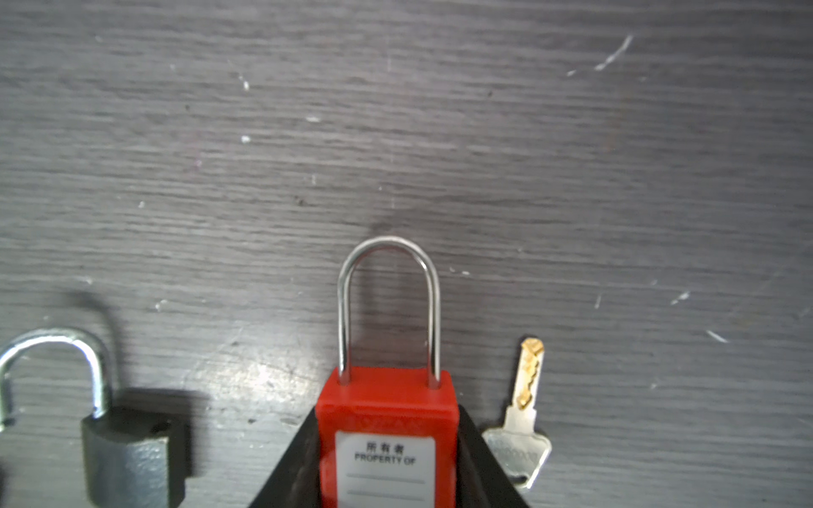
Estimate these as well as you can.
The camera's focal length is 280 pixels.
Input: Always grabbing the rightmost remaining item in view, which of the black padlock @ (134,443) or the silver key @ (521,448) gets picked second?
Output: The black padlock
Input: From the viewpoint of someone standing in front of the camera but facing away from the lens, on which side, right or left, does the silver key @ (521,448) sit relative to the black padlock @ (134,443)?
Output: Right
